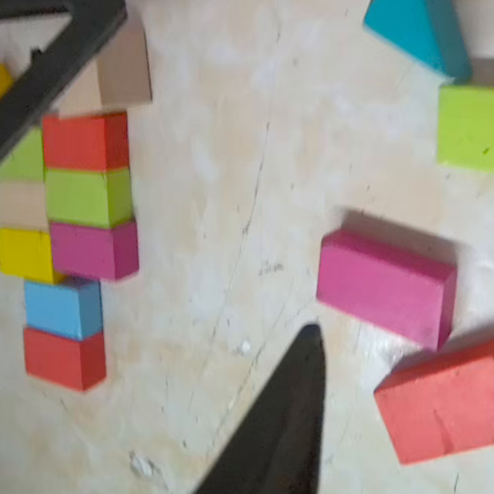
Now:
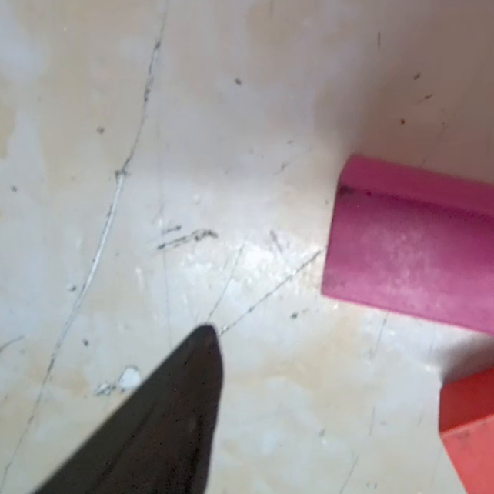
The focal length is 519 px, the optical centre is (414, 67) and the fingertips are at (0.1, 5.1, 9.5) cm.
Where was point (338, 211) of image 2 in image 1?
[320, 255]
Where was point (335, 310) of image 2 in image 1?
[336, 318]
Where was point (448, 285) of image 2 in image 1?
[370, 301]
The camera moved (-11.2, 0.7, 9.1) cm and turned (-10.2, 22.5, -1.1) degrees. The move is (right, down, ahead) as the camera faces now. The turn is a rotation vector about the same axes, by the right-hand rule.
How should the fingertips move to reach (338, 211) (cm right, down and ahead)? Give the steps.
Same point in image 1: (320, 255)
Lens distortion: small
Corrected for the turn = (320, 255) rotated by (10.2, -22.5, 1.1) degrees = (88, 173)
Shift in x = 88 - 338 = -250 px
Pixels from centre = 88 - 414 = -326 px
Depth = (focal length * move right - pixels from centre * move ahead) / shift = (519 * (-11.2) - (-326) * 9.1) / (-250) = (-5812.8 - (-2966.6)) / (-250) = -2846.2 / (-250) = 11.4 cm
Right of the camera: about -1.7 cm
Down from the camera: about 2.9 cm
Offset = (right, down, depth) - fingertips = (-1.7, 2.9, 11.4) - (0.1, 5.1, 9.5) = (-1.8, -2.2, 1.9) cm
Between the fingers? no
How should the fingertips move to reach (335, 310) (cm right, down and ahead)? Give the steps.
Same point in image 1: (336, 318)
Lens distortion: small
Corrected for the turn = (336, 318) rotated by (10.2, -22.5, 1.1) degrees = (112, 235)
Shift in x = 112 - 335 = -223 px
Pixels from centre = 112 - 414 = -302 px
Depth = (focal length * move right - pixels from centre * move ahead) / shift = (519 * (-11.2) - (-302) * 9.1) / (-223) = (-5812.8 - (-2748.2)) / (-223) = -3064.6 / (-223) = 13.7 cm
Right of the camera: about -2.1 cm
Down from the camera: about 6.0 cm
Offset = (right, down, depth) - fingertips = (-2.1, 6.0, 13.7) - (0.1, 5.1, 9.5) = (-2.2, 0.9, 4.2) cm
Between the fingers? no
